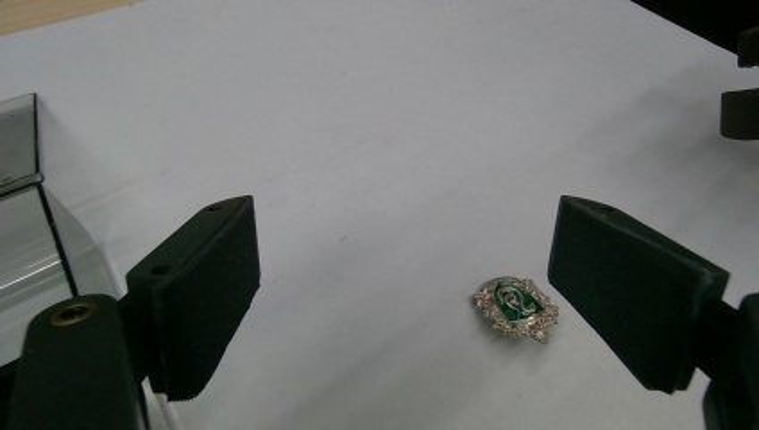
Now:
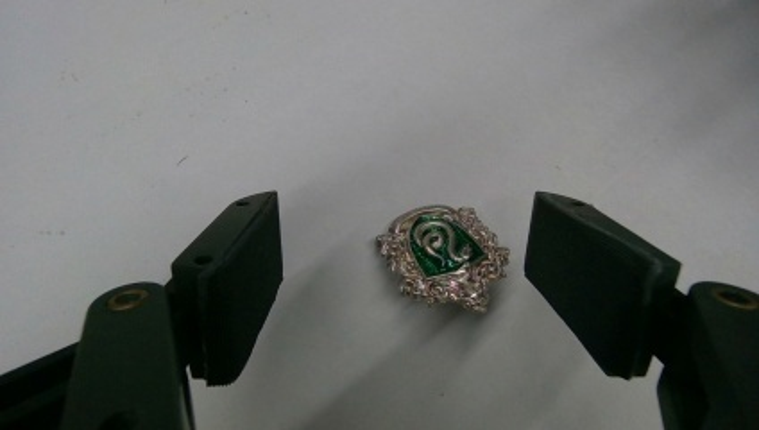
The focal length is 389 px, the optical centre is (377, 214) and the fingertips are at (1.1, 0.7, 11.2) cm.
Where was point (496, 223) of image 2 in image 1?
[548, 290]
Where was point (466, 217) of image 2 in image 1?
[528, 285]
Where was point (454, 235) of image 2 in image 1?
[523, 296]
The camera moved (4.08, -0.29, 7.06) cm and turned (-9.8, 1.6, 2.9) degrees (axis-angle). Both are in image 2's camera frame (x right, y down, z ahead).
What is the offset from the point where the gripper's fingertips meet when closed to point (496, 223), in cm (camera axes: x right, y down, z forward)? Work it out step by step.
Same point in image 1: (548, 290)
Lens distortion: small
Without the rotation = (548, 290) rotated by (9.8, -1.6, -2.9) degrees = (534, 214)
Parallax in x = 534 - 496 = 38 px
Pixels from centre = 534 - 377 = 157 px
Depth = (focal length * move right - pixels from centre * move ahead) / parallax = (389 * 4.08 - 157 * 7.06) / 38 = (1587.12 - 1108.42) / 38 = 478.7 / 38 = 12.6 cm
Right of the camera = (x - centre x) * depth / focal length = (496 - 377) * 12.6 / 389 = 3.9 cm
Down from the camera = (y - centre y) * depth / focal length = (223 - 214) * 12.6 / 389 = 0.3 cm
From the fingertips = (right, down, depth) - fingertips = (3.9, 0.3, 12.6) - (1.1, 0.7, 11.2) = (2.8, -0.4, 1.4) cm
Is that point where the fingertips would close? maybe
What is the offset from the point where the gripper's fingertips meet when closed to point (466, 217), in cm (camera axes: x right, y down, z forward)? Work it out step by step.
Same point in image 1: (528, 285)
Lens distortion: small
Without the rotation = (528, 285) rotated by (9.8, -1.6, -2.9) degrees = (515, 210)
Parallax in x = 515 - 466 = 49 px
Pixels from centre = 515 - 377 = 138 px
Depth = (focal length * move right - pixels from centre * move ahead) / parallax = (389 * 4.08 - 138 * 7.06) / 49 = (1587.12 - 974.28) / 49 = 612.84 / 49 = 12.5 cm
Right of the camera = (x - centre x) * depth / focal length = (466 - 377) * 12.5 / 389 = 2.9 cm
Down from the camera = (y - centre y) * depth / focal length = (217 - 214) * 12.5 / 389 = 0.1 cm
From the fingertips = (right, down, depth) - fingertips = (2.9, 0.1, 12.5) - (1.1, 0.7, 11.2) = (1.8, -0.6, 1.3) cm
Is that point where the fingertips would close? maybe
